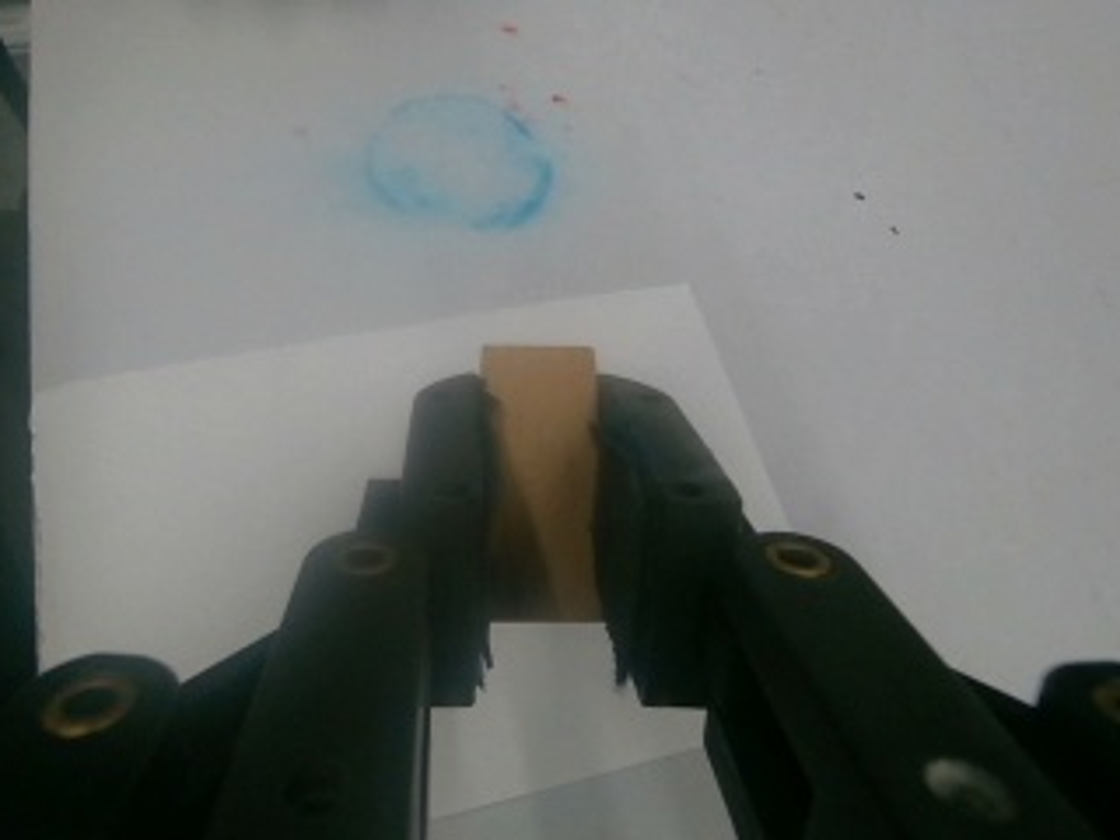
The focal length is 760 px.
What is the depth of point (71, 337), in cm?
16.8
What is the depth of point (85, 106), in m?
0.195
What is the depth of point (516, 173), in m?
0.196
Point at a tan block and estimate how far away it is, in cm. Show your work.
Pixel: (540, 474)
Endpoints: (538, 347), (542, 620)
Size in the image = √((542 − 538)² + (620 − 347)²) = 273 px
Physical size ≈ 3.7 cm
Distance = focal length × physical size ÷ size in the image = 760 × 3.7 ÷ 273 = 10.3 cm
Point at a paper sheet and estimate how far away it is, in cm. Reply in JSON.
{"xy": [260, 474], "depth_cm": 15.8}
